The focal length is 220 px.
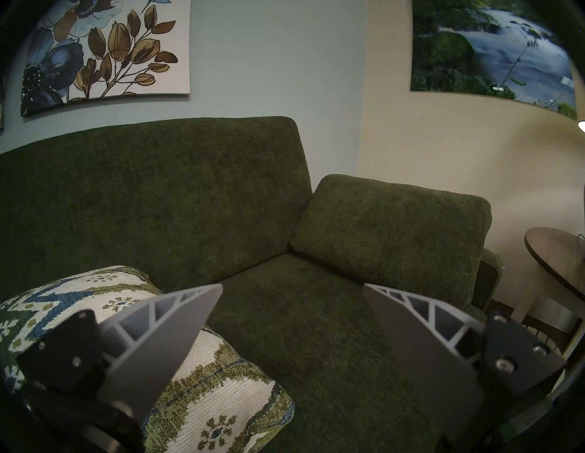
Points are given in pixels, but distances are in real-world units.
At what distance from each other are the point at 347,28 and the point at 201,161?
1344 mm

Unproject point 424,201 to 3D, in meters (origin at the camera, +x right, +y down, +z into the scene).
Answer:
(0.304, -0.055, 0.484)

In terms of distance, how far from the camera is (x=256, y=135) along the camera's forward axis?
653mm

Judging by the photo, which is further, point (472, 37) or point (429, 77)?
point (429, 77)

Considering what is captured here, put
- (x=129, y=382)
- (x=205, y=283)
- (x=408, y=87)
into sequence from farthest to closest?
(x=408, y=87), (x=205, y=283), (x=129, y=382)

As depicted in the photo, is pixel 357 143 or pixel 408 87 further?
pixel 357 143

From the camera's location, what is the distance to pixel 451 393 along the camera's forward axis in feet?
0.176

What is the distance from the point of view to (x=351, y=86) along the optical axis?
137.3 centimetres

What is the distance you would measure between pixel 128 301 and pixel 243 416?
17.2 centimetres

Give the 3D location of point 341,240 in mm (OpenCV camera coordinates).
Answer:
(129, 38, 567)

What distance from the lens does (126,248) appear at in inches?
17.06

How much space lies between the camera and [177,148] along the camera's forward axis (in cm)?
51.2

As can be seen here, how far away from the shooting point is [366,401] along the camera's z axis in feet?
0.966

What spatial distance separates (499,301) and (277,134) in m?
1.602

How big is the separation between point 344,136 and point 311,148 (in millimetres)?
328

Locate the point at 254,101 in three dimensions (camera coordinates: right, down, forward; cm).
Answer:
(-17.0, -57.6, 98.9)

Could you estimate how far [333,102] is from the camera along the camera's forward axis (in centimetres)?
131.7

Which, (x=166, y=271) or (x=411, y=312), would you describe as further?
(x=166, y=271)

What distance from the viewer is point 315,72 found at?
3.770 ft

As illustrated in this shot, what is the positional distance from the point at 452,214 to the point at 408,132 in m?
1.139

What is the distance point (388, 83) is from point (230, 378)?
1.705 metres

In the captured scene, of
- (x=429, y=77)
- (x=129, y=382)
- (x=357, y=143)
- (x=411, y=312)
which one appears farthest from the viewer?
(x=357, y=143)

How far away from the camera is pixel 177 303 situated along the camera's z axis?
84 mm
